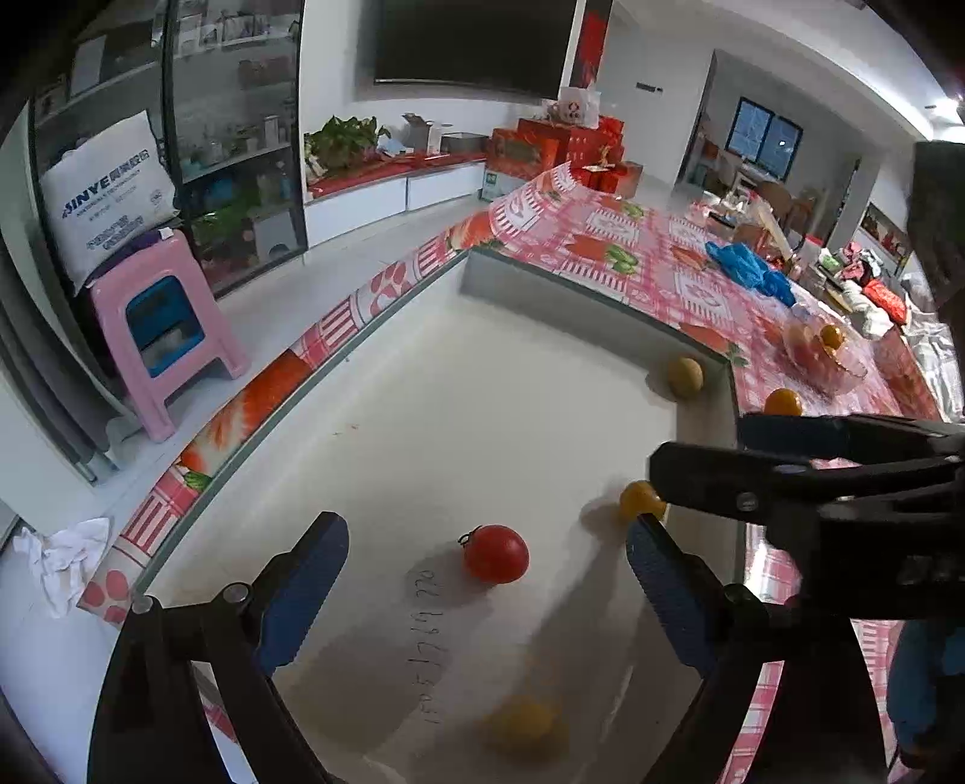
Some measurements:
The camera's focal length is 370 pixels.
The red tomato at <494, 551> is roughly 0.024 m across.
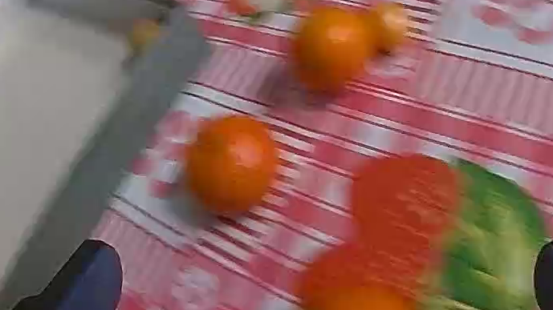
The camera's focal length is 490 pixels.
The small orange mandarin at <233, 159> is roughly 0.034 m across.
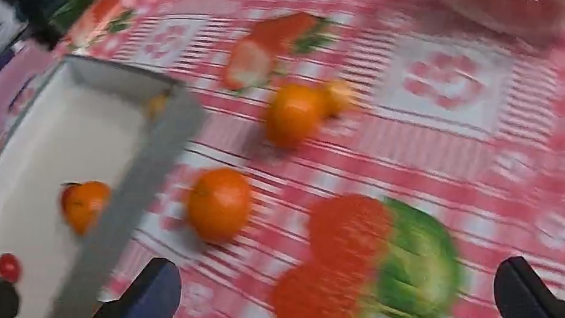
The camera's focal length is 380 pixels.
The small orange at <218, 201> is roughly 0.031 m across.
